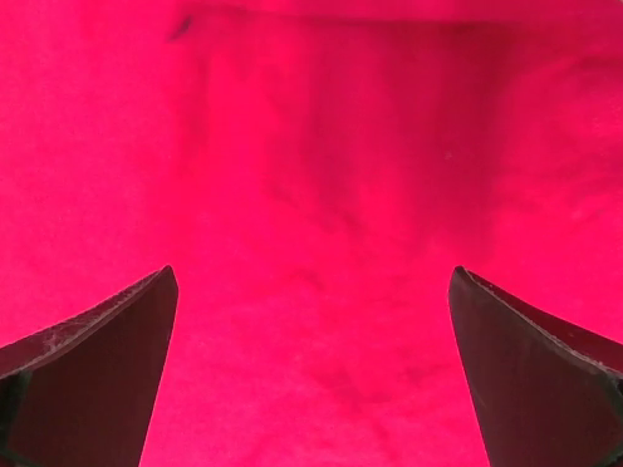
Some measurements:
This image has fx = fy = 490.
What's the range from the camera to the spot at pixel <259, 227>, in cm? 19.8 cm
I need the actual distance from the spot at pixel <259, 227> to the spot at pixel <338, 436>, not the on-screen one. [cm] 10.9 cm
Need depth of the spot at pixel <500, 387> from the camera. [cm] 11.2 cm
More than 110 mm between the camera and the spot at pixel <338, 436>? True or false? True
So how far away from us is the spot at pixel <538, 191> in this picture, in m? 0.178 m
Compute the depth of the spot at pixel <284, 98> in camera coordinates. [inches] 7.0 in
